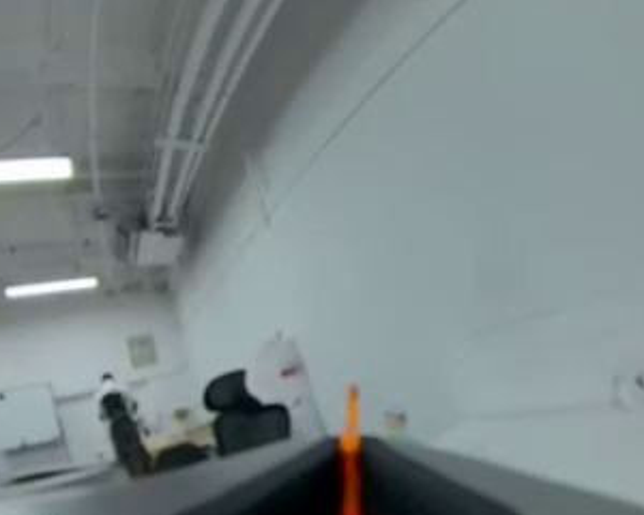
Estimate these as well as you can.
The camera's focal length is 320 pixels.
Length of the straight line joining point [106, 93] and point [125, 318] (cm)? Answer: 416.7
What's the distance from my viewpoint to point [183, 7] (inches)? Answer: 71.2
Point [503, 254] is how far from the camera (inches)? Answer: 34.9
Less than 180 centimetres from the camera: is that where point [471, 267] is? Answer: Yes.
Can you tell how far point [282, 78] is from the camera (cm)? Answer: 188.6
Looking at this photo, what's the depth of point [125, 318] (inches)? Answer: 207.7
